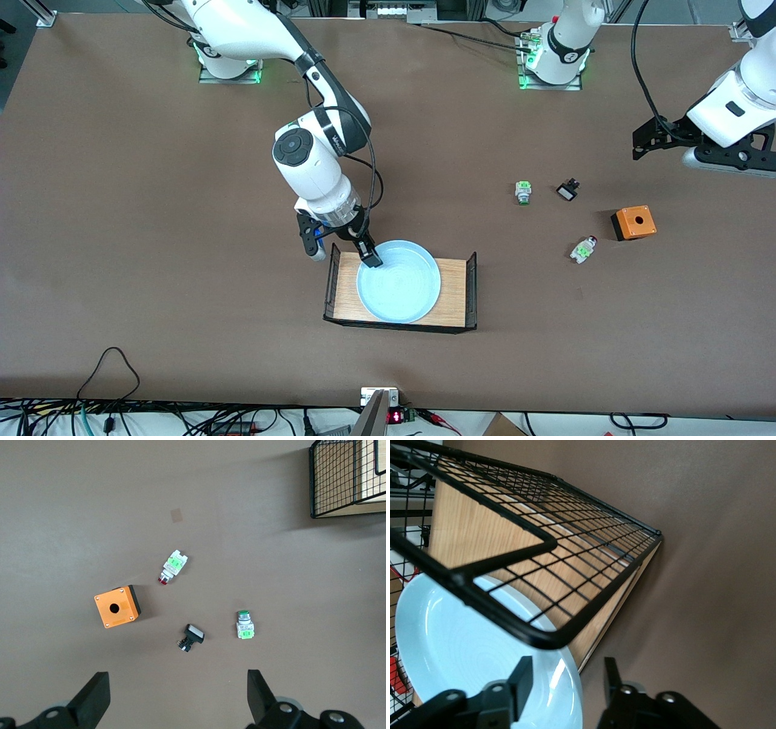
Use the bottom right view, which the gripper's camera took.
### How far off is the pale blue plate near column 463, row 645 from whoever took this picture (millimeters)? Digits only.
203

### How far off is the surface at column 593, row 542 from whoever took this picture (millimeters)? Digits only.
136

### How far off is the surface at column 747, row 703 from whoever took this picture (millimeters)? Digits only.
288

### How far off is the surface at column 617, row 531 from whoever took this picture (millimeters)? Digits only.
189

